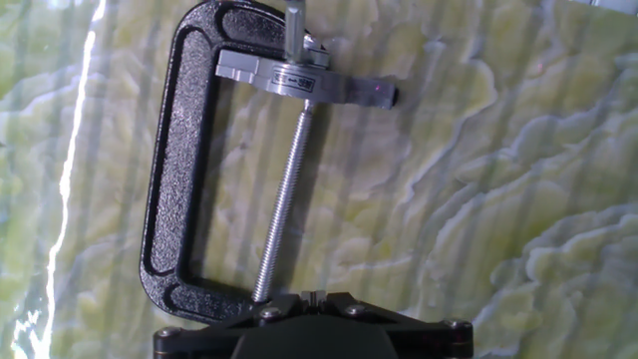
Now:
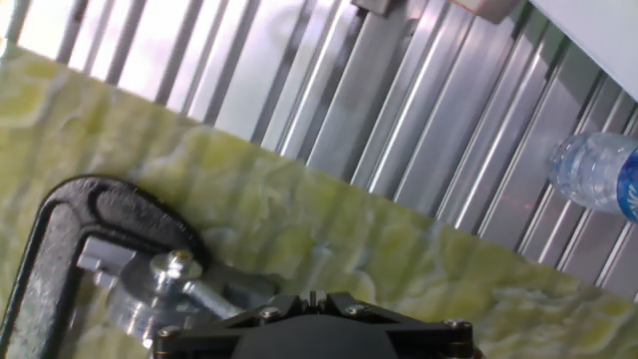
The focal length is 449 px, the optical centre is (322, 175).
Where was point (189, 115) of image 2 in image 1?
out of view
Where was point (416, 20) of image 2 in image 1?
out of view
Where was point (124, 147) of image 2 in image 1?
out of view
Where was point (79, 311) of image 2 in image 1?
[218, 138]
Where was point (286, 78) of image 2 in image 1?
out of view
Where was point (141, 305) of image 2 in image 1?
[286, 65]
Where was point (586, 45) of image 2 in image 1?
out of view
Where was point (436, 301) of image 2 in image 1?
[557, 80]
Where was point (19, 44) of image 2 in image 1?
out of view
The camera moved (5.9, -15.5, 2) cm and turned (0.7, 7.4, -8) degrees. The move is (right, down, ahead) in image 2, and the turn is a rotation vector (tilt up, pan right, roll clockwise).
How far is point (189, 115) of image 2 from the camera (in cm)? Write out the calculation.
Same point in image 1: out of view, so can't triangulate
Depth ≈ 34.8 cm
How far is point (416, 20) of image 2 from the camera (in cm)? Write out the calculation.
Same point in image 1: out of view, so can't triangulate
Depth ≈ 34.6 cm
